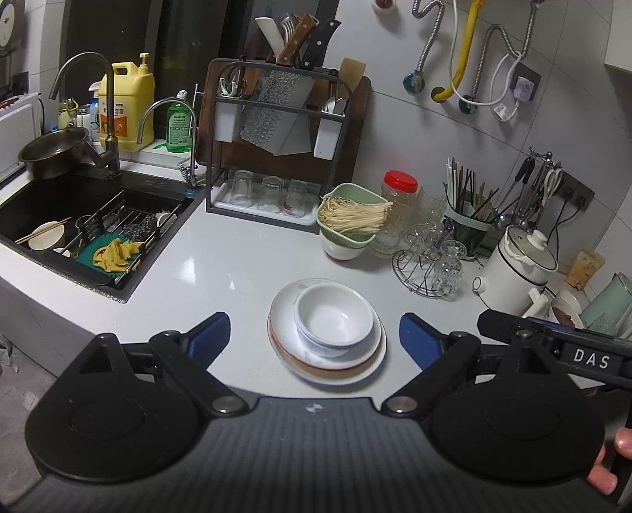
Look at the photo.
**Locate the worktop and estimate the distance from the camera (centimeters). Answer "None" if you can't see it.**
x=221, y=268, 56.4 centimeters

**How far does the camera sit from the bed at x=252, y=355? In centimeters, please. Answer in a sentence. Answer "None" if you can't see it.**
None

**If you stretched a string from point x=289, y=36 straight to point x=153, y=185, how long would it be? In centimeters, please. Answer in a sentence.**
I get 55.4 centimeters.

